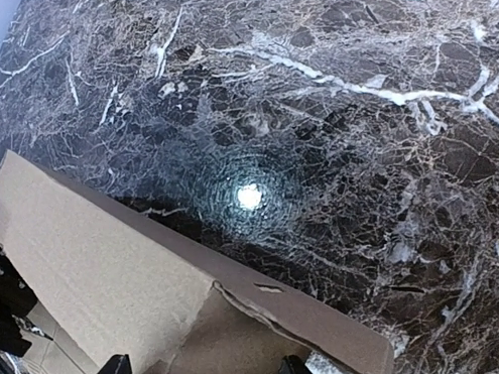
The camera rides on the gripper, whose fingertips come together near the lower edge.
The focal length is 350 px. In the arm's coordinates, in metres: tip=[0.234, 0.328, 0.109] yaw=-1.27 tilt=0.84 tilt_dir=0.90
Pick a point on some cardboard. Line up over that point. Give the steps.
Cardboard: pixel (206, 328)
Spot straight below the gripper: (205, 372)
Error right in the image ~ 0.003 m
Error up in the image ~ 0.015 m
Image right, in the arm's axes = (cos(yaw), sin(yaw)) = (cos(-1.27), sin(-1.27)) = (0.296, -0.955)
Image up, in the arm's axes = (-sin(yaw), cos(yaw)) = (0.955, 0.296)
Move = error right * image right + error up * image up = 0.003 * (0.296, -0.955) + 0.015 * (0.955, 0.296) = (0.015, 0.002) m
Target = tip + move = (0.234, 0.328) + (0.015, 0.002) = (0.249, 0.330) m
Length of the move = sqrt(0.015**2 + 0.002**2) = 0.015 m
Already lined up (within 0.02 m)? 0.015 < 0.02, so yes
